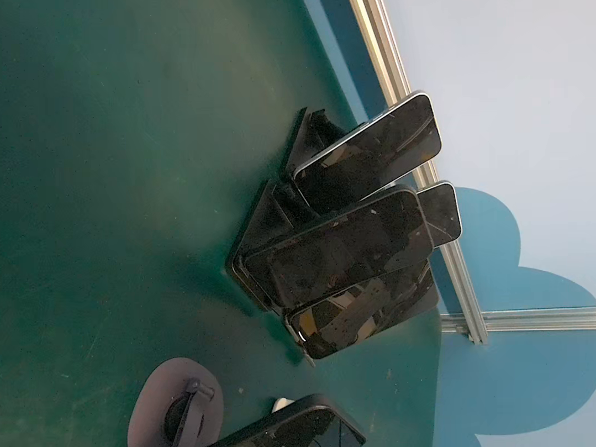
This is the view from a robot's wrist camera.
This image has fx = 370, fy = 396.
Between the surface at x=310, y=427 and the surface at x=385, y=352, the one lying at greater depth is the surface at x=385, y=352.
The surface at x=373, y=342 sits 0.553 metres from the camera.
The estimated depth of the surface at x=291, y=103 from the camera is 0.447 metres.
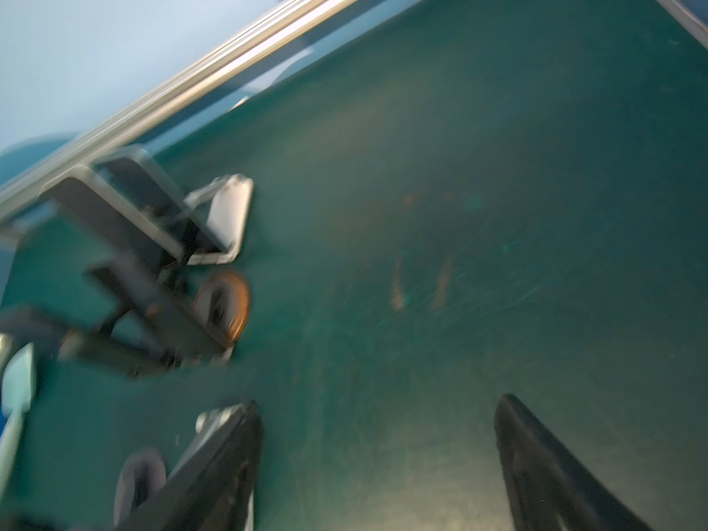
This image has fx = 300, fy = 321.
Between the surface at x=439, y=81 and the surface at x=386, y=404, the one lying at greater depth is the surface at x=439, y=81.
The surface at x=581, y=477 sits 0.064 metres from the camera.
The estimated depth of the surface at x=591, y=309 from the camera is 0.235 metres.
